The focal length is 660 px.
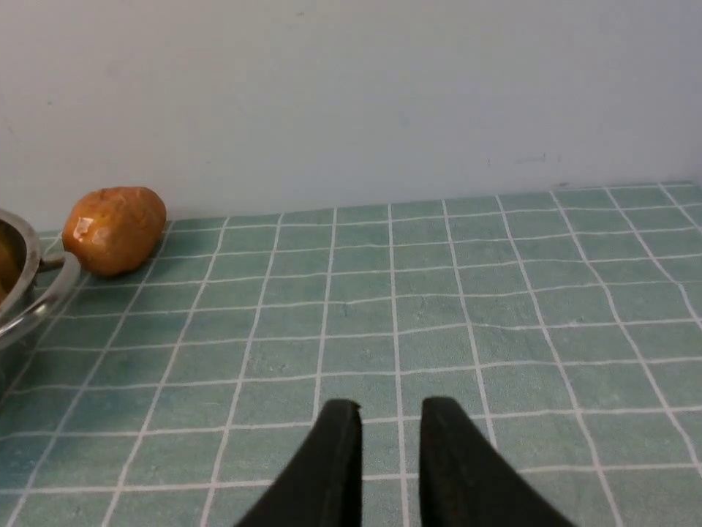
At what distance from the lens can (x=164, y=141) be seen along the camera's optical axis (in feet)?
1.90

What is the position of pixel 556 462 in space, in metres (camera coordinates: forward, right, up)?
(0.324, 0.101, -0.098)

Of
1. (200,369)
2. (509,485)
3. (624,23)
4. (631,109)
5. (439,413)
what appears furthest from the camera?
(631,109)

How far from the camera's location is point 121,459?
35.8 centimetres

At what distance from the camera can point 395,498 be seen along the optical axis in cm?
31.6

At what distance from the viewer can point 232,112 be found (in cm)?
56.2

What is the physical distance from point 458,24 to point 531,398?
0.985 ft

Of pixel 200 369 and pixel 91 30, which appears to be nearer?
pixel 200 369

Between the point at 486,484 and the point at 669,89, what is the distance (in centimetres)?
54.2

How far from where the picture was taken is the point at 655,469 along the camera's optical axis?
1.031 ft

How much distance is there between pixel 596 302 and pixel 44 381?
36.0cm

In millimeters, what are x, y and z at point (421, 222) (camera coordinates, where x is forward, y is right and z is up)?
(568, 61, 35)

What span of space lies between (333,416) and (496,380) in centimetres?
29.0

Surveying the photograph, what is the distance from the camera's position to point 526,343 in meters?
0.41

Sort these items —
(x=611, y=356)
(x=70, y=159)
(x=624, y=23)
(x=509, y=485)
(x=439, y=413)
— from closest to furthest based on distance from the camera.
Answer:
1. (x=509, y=485)
2. (x=439, y=413)
3. (x=611, y=356)
4. (x=624, y=23)
5. (x=70, y=159)

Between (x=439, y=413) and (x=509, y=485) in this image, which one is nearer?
(x=509, y=485)

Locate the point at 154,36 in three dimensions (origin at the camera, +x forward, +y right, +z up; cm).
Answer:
(52.9, -15.4, 17.8)

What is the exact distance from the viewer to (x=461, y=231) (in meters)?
0.55

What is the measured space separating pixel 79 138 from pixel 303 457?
55.3 cm

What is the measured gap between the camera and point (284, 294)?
48.6 centimetres

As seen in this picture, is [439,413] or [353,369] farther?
[353,369]

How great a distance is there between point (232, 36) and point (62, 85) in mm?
148

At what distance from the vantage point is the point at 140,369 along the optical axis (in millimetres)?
426
